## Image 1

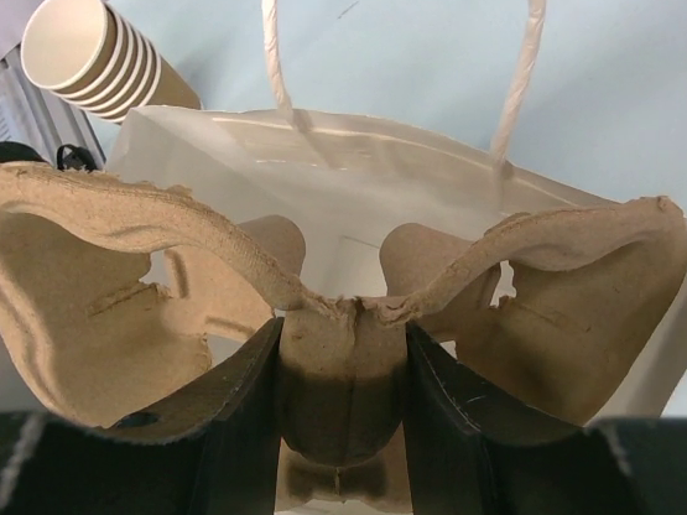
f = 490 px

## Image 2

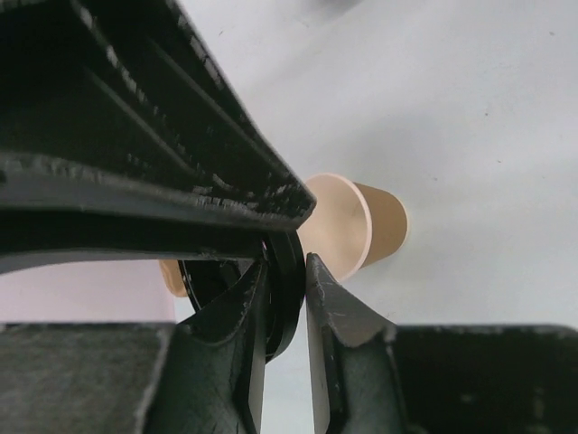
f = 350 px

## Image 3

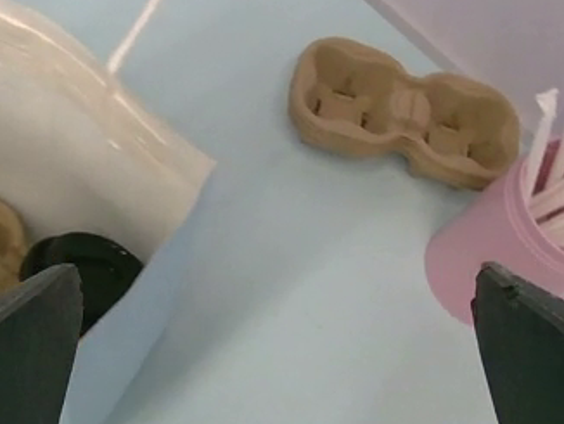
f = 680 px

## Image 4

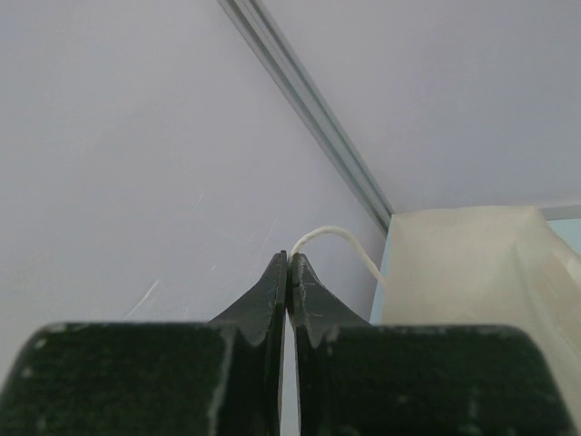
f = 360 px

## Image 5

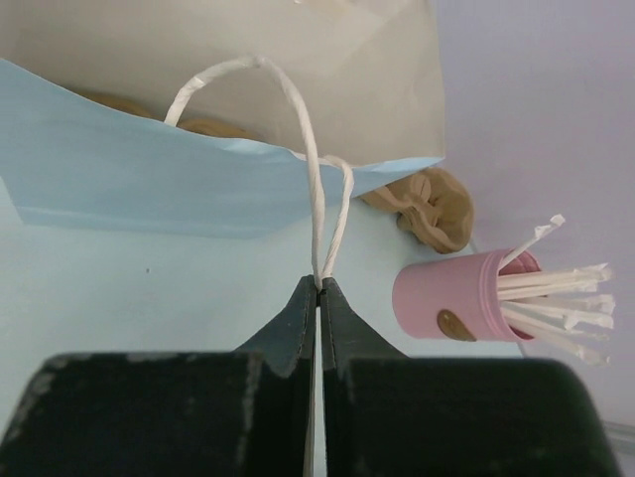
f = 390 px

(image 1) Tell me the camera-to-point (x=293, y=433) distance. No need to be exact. 116 mm
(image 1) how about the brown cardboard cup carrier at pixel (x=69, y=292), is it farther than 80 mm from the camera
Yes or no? yes
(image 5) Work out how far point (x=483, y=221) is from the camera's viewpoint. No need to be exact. 639 mm
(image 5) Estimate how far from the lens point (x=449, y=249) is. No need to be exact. 517 mm
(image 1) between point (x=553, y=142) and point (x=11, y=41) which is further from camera point (x=11, y=41)
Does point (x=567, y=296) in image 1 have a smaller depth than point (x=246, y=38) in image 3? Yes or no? yes
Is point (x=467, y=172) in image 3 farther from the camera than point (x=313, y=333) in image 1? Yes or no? yes
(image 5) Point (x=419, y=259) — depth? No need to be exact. 566 mm
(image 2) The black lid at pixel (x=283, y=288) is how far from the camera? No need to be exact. 128 mm
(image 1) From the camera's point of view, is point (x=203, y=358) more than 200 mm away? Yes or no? no
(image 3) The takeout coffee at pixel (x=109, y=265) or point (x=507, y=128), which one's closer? the takeout coffee at pixel (x=109, y=265)
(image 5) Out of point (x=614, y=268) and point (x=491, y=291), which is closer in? point (x=491, y=291)
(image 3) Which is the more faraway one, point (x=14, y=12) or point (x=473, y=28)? point (x=473, y=28)
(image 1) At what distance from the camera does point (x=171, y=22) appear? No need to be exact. 570 mm
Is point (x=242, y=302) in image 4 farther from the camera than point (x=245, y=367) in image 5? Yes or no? yes
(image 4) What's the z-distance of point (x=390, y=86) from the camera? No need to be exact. 440 mm
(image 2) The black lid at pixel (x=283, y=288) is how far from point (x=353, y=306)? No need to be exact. 42 mm
